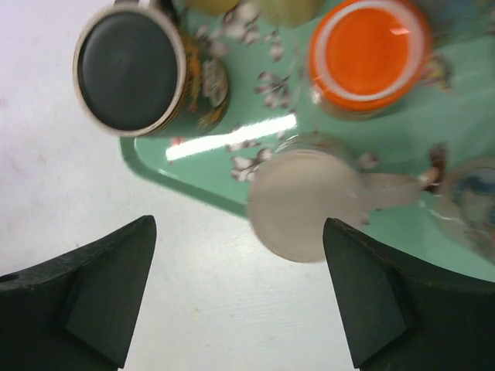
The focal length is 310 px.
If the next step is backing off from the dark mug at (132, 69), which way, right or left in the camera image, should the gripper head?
right
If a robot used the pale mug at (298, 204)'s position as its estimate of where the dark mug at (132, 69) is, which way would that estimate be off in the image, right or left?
right
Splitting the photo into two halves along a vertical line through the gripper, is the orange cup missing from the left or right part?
left
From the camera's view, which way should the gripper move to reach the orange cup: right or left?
right
